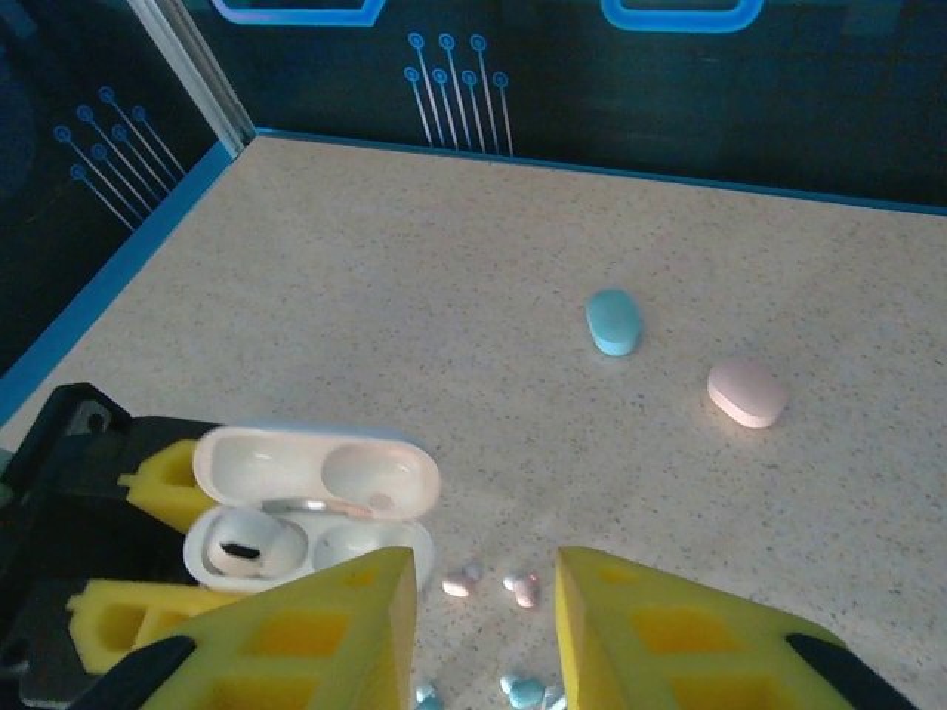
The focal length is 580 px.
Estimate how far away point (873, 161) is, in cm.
52.5
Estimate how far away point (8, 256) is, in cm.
63.7
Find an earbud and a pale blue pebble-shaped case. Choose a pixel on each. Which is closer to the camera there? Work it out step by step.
Earbud: at (252, 543), depth ≈ 13.2 cm
Pale blue pebble-shaped case: at (613, 314), depth ≈ 49.2 cm
Depths: 13.2 < 49.2
Closer to the camera: earbud
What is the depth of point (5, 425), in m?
0.603
